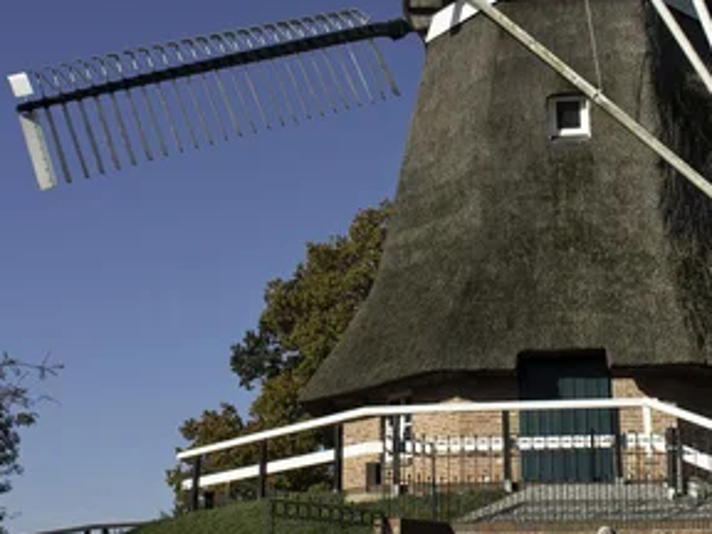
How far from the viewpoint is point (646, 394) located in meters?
16.1

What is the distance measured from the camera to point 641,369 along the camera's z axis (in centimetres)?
1605

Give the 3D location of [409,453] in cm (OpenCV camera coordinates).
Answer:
(65, 225, 1538)

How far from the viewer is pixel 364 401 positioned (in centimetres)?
1842

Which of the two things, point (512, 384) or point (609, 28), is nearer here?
point (512, 384)

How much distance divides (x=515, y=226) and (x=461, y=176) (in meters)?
1.55

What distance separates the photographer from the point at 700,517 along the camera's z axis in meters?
12.6

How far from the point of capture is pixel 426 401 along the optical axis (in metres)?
17.1

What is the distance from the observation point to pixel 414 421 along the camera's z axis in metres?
16.7

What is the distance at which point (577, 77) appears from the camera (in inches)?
676

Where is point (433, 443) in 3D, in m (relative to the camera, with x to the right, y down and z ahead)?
(0.90, 2.03, 14.58)

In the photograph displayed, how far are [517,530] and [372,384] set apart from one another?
453 centimetres

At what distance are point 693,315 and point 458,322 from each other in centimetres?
306

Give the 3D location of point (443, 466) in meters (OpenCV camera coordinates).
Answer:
(1.10, 2.48, 15.85)

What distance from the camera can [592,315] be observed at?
16.3 m

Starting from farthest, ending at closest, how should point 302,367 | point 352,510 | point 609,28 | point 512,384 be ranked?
1. point 302,367
2. point 609,28
3. point 512,384
4. point 352,510

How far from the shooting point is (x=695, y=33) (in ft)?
67.3

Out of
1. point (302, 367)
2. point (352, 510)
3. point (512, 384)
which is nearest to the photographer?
point (352, 510)

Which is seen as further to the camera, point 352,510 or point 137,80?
point 137,80

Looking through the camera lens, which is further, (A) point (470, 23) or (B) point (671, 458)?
(A) point (470, 23)

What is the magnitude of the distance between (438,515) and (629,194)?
237 inches

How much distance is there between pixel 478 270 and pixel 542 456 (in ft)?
9.57

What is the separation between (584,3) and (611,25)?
1.86 feet
